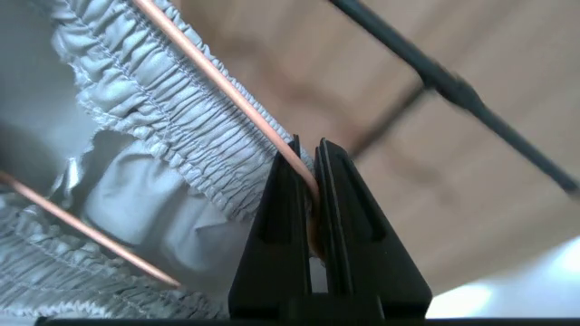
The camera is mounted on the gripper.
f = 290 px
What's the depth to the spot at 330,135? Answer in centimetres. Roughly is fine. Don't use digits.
seventy-six centimetres
